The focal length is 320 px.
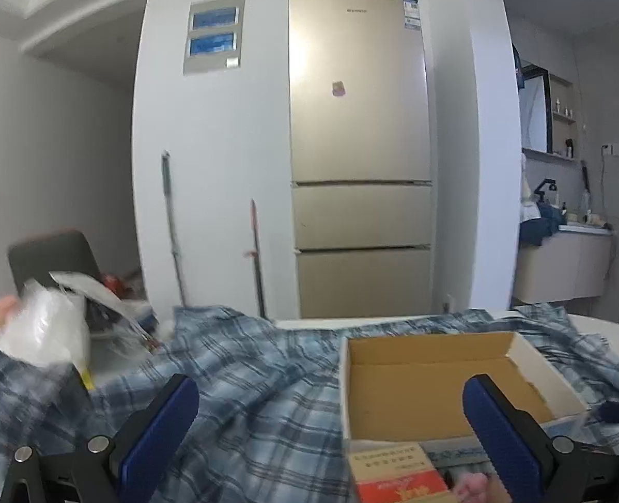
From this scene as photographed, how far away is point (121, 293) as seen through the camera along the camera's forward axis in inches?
102.45

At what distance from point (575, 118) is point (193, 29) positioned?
252.2 cm

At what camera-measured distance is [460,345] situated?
0.368 meters

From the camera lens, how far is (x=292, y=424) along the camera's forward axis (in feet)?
0.924

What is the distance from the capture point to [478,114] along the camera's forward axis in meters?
1.149

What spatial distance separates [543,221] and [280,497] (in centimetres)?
154.3

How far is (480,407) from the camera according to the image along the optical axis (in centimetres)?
8.5

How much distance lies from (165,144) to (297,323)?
4.912 feet

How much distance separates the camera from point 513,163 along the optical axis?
1.187m

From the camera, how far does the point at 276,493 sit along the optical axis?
0.199 meters

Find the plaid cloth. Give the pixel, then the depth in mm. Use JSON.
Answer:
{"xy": [239, 431], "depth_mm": 255}

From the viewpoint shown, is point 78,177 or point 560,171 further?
point 78,177

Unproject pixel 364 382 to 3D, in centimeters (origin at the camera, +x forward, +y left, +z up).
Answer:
(34.6, -6.3, -15.4)

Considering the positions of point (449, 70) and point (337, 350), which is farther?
point (449, 70)

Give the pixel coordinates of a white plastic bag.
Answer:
(42, 327)

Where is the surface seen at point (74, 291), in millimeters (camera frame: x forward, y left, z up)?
(355, 332, -46)

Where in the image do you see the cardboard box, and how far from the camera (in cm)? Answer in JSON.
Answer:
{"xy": [440, 390], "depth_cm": 31.7}

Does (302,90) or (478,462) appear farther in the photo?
(302,90)

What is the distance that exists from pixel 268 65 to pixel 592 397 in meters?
1.818

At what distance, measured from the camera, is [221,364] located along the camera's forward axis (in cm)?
36.1
